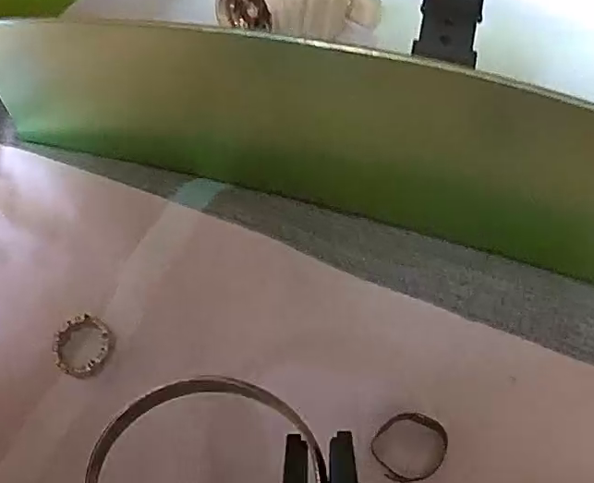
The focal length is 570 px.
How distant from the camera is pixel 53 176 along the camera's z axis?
0.228m

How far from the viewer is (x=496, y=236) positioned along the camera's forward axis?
0.178 meters

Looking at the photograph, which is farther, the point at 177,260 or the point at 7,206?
the point at 7,206

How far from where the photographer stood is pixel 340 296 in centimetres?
18.2

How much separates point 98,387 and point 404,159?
4.72 inches

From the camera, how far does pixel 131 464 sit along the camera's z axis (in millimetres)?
155

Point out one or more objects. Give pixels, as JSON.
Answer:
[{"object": "plain dark ring", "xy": [410, 447]}, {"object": "studded ring", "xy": [82, 345]}, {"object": "silver bangle", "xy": [182, 394]}]

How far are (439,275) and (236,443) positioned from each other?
8.4 centimetres

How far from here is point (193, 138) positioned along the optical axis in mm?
199

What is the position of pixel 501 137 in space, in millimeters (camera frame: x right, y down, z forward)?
(55, -29, 146)

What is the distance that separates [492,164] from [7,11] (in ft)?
0.674

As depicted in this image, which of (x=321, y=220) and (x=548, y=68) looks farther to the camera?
(x=548, y=68)

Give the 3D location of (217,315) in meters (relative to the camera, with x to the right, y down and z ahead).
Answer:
(-0.026, 0.024, 0.182)

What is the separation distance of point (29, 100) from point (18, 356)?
0.355 ft

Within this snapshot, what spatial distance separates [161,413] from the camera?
16.4 centimetres

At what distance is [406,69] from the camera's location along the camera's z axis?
0.142 m

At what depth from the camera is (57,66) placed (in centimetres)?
19.2

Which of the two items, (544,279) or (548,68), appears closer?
(544,279)
